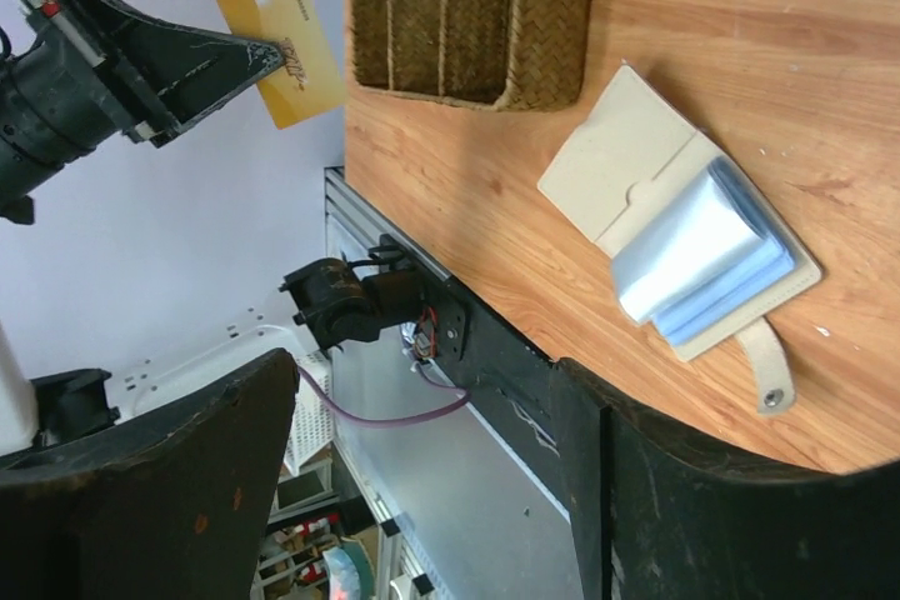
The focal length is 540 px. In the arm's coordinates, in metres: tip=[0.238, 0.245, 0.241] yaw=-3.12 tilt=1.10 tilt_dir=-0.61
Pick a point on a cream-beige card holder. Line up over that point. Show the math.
Cream-beige card holder: pixel (633, 159)
Going straight down, the gripper lands at: (820, 252)
Offset right in the image ≈ -0.108 m
Offset up in the image ≈ 0.038 m
Image right, in the arm's axes = (cos(yaw), sin(yaw)) = (cos(-3.12), sin(-3.12)) = (-1.000, -0.022)
Image up, in the arm's axes = (-sin(yaw), cos(yaw)) = (0.022, -1.000)
Move = offset right * image right + offset up * image up = -0.108 * (-1.000, -0.022) + 0.038 * (0.022, -1.000) = (0.109, -0.036) m
New position = tip + move = (0.238, 0.245) + (0.109, -0.036) = (0.347, 0.209) m
Distance to move = sqrt(0.109^2 + (-0.036)^2) = 0.115 m
Already lined up (within 0.02 m)? 0.115 >= 0.02, so no
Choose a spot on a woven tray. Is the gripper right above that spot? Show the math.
Woven tray: pixel (485, 55)
Going straight down, the gripper lands at: (820, 252)
Offset right in the image ≈ -0.244 m
Offset up in the image ≈ 0.108 m
Image right, in the arm's axes = (cos(yaw), sin(yaw)) = (cos(-3.12), sin(-3.12)) = (-1.000, -0.022)
Image up, in the arm's axes = (-sin(yaw), cos(yaw)) = (0.022, -1.000)
Move = offset right * image right + offset up * image up = -0.244 * (-1.000, -0.022) + 0.108 * (0.022, -1.000) = (0.246, -0.103) m
New position = tip + move = (0.238, 0.245) + (0.246, -0.103) = (0.484, 0.142) m
Distance to move = sqrt(0.246^2 + (-0.103)^2) = 0.267 m
Lined up (within 0.02 m)? 0.267 >= 0.02, so no
